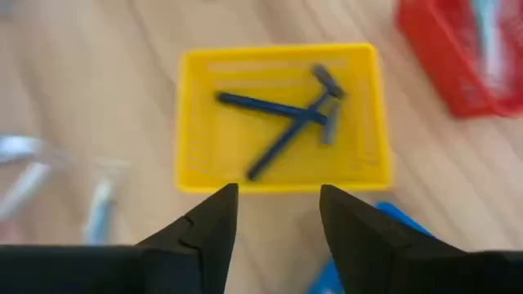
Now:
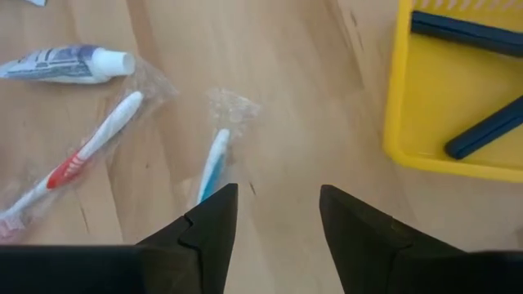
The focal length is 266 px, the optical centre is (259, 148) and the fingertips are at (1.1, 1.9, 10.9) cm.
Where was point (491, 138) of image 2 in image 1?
[270, 163]
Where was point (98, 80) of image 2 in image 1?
[7, 160]
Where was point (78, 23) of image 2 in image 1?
out of view
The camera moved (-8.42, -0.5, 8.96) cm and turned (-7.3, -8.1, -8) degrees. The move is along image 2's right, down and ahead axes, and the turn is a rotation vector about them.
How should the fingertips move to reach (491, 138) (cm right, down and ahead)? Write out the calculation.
Match in image 1: (270, 163)
Lens distortion: small
With the camera's turn undone = (270, 163) rotated by (7.3, 8.1, 8) degrees = (308, 133)
Shift in x = 308 - 491 = -183 px
Pixels from centre = 308 - 259 = 49 px
Depth = (focal length × move right - pixels from centre × move ahead) / shift = (266 × (-8.42) - 49 × 8.96) / (-183) = (-2239.72 - 439.04) / (-183) = -2678.76 / (-183) = 14.6 cm
Right of the camera ≈ 12.9 cm
Down from the camera ≈ -0.5 cm
From the fingertips = (right, down, depth) - fingertips = (12.9, -0.5, 14.6) - (1.1, 1.9, 10.9) = (11.8, -2.4, 3.7) cm
Between the fingers? no
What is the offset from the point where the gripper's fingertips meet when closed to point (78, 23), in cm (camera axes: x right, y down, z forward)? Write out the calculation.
Match in image 1: out of view, so can't triangulate
Depth ≈ 20.8 cm
Right of the camera ≈ -14.4 cm
Down from the camera ≈ -9.9 cm
From the fingertips = (right, down, depth) - fingertips = (-14.4, -9.9, 20.8) - (1.1, 1.9, 10.9) = (-15.5, -11.8, 9.9) cm
Between the fingers? no
